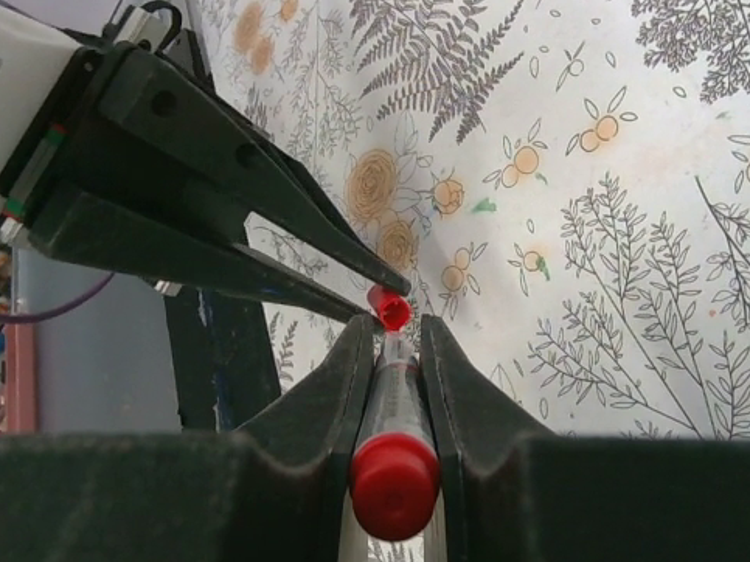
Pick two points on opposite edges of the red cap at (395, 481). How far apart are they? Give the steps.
True size ≈ 1.2 cm
Opposite edges: (395, 433), (395, 541)
Size in the image = 541 - 433 = 108 px
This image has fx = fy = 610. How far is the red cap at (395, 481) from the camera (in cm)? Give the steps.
Depth = focal length * true size / size in the image = 610 * 1.2 / 108 = 6.8 cm
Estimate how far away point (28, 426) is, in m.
0.680
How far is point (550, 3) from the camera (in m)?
0.260
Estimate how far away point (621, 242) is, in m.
0.219
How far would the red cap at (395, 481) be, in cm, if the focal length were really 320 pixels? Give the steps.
Depth = focal length * true size / size in the image = 320 * 1.2 / 108 = 3.6 cm
